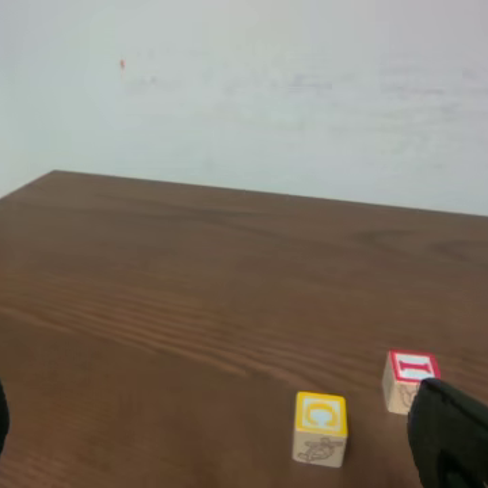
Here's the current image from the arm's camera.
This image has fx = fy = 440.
the block at (320, 408) left or right of hand - right
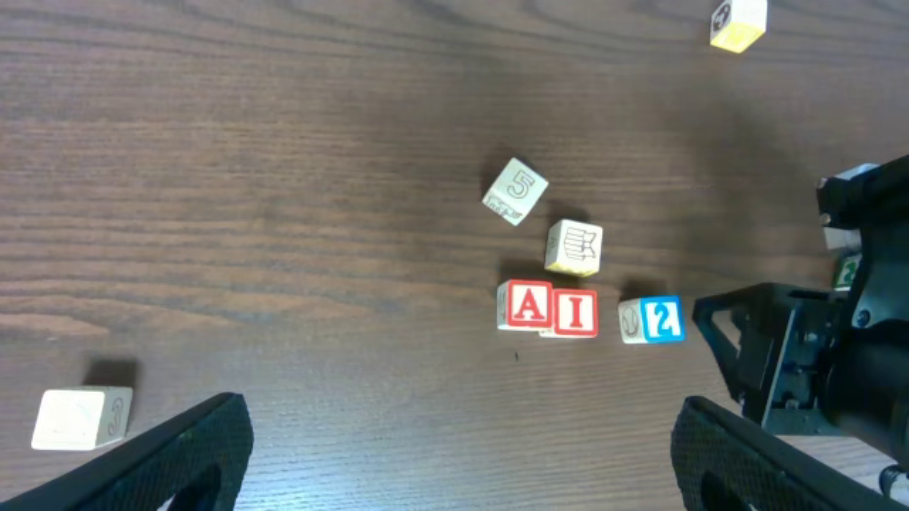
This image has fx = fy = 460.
the block at (83, 412) left or right of hand - left
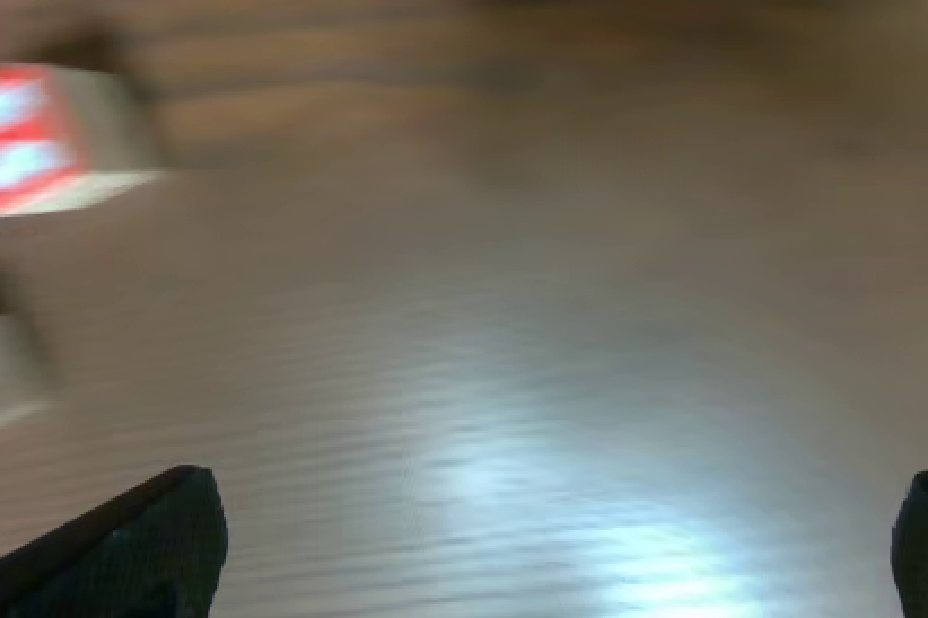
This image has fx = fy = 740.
the block at (37, 136) left or right of hand - left
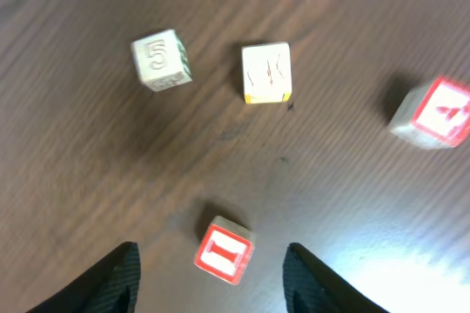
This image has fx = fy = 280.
the block at (157, 50) left or right of hand - left
